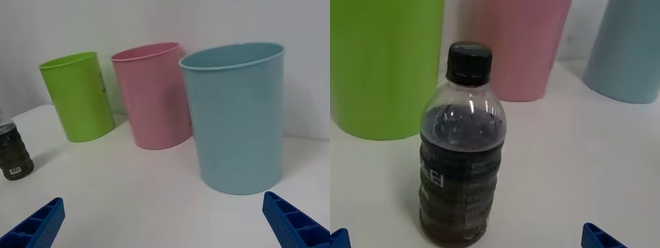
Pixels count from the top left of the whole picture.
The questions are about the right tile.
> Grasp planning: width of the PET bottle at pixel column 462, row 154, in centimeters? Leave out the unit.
6.4
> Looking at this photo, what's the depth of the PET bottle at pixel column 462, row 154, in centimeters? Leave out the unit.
22.7
